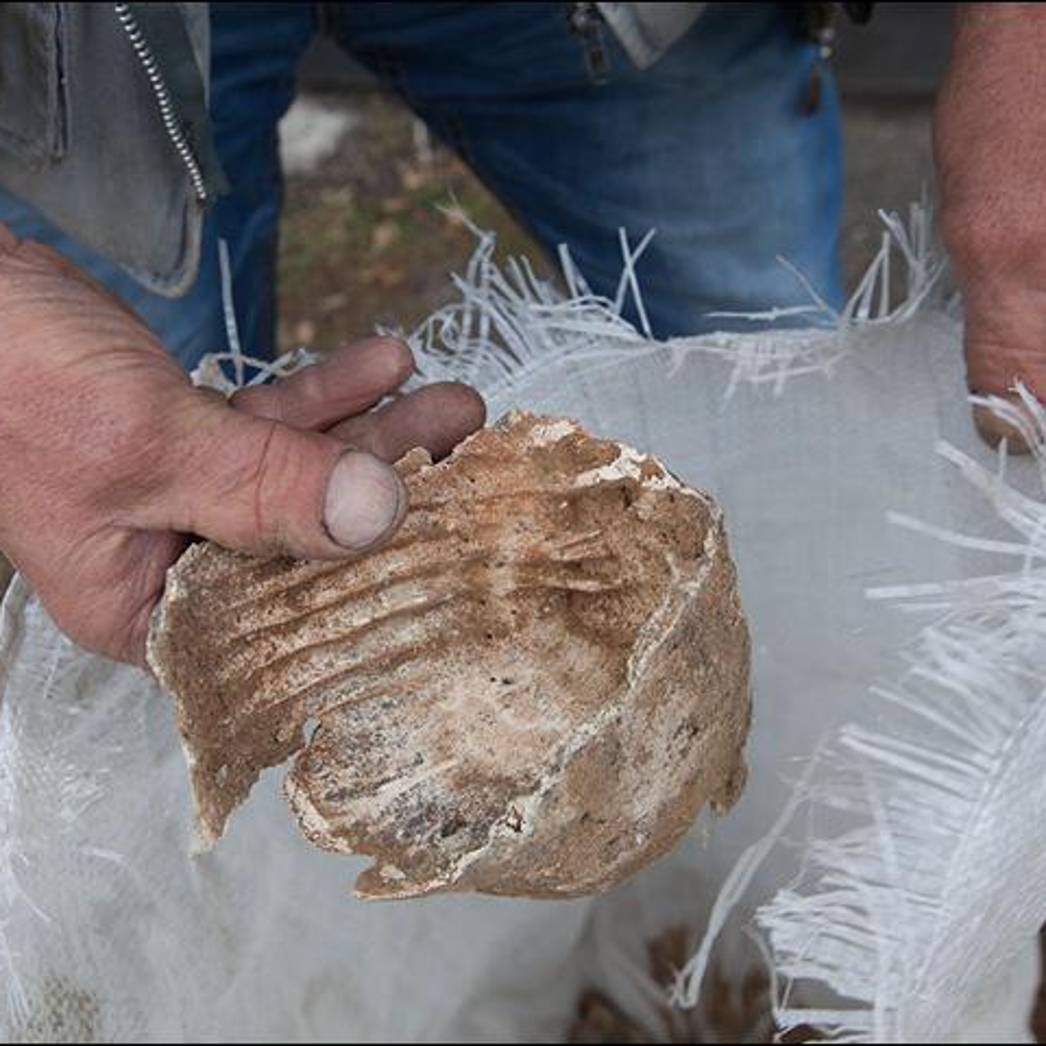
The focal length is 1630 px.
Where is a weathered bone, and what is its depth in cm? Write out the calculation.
Location: (480, 674)
Endpoints: (179, 718), (746, 635)
Size in pixels = √((746 − 179)² + (718 − 635)²) = 573 px
Real size ≈ 15.0 cm
Depth = focal length × real size / size in pixels = 1630 × 15.0 / 573 = 42.7 cm
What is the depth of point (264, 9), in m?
0.565
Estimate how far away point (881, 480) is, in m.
0.559
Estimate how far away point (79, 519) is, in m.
0.395
